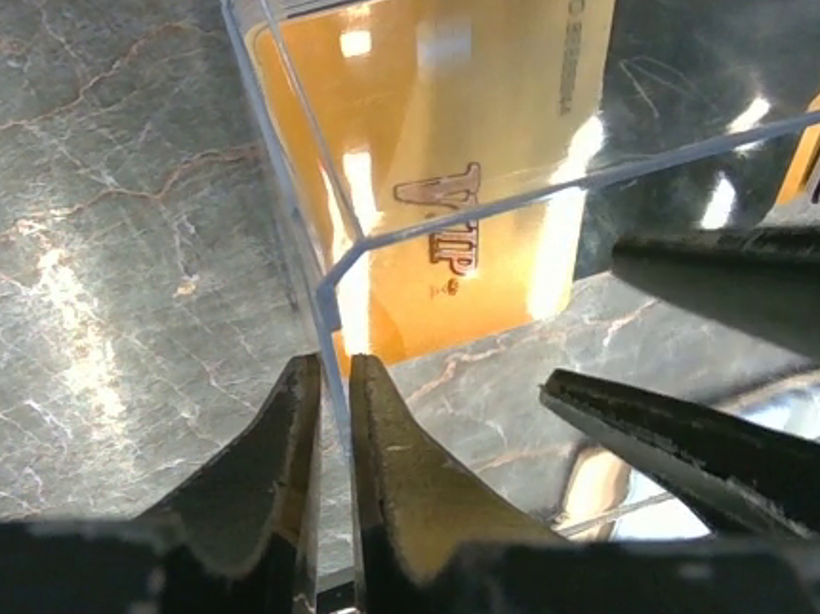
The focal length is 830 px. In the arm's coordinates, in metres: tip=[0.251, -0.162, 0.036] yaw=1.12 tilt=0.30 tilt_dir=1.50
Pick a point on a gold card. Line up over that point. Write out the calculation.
Gold card: pixel (460, 132)
Going straight down, the gripper lands at: (306, 286)
Offset right in the image ≈ 0.027 m
Offset up in the image ≈ 0.036 m
Image right, in the arm's axes = (cos(yaw), sin(yaw)) = (cos(1.12), sin(1.12)) = (0.436, 0.900)
Image up, in the arm's axes = (-sin(yaw), cos(yaw)) = (-0.900, 0.436)
Move = offset right · image right + offset up · image up = 0.027 · (0.436, 0.900) + 0.036 · (-0.900, 0.436) = (-0.021, 0.040) m
New position = tip + move = (0.251, -0.162) + (-0.021, 0.040) = (0.230, -0.122) m
Length of the move = √((-0.021)² + 0.040²) = 0.045 m
Lined up to begin with (within 0.02 m)? 0.045 ≥ 0.02, so no
